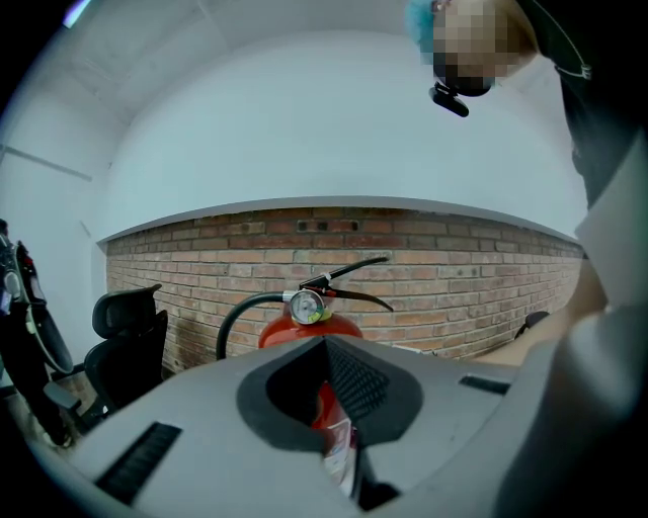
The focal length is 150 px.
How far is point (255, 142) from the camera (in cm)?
43.7
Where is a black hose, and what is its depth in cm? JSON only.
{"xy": [257, 299], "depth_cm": 17.8}
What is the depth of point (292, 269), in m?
0.567
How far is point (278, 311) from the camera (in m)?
0.563
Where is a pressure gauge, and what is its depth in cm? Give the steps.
Pixel: (307, 305)
Opposite edges: (306, 289), (306, 324)
Span in the image = 324 - 289 = 35 px
Actual span: about 3.7 cm
Distance from the camera = focal length * actual span / span in the image = 150 * 3.7 / 35 = 15.9 cm
